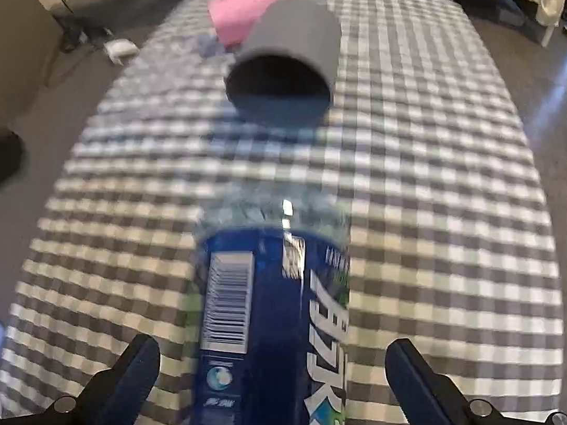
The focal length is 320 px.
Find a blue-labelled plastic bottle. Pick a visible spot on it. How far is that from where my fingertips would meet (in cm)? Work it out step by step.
Where the fingertips would meet: at (275, 340), depth ~ 12.9 cm
Blue-labelled plastic bottle: at (271, 344), depth ~ 10.0 cm
Ahead = object depth - fingertip depth = 10.0 - 12.9 = -2.9 cm
Right of the fingertips ~ -0.2 cm
Down from the fingertips ~ -0.7 cm
Distance = sqrt(ahead**2 + right**2 + down**2) = sqrt((-2.9)**2 + (-0.2)**2 + (-0.7)**2) = 3.0 cm
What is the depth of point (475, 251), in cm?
16.6
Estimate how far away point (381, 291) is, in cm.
16.7
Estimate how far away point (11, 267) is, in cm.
47.3
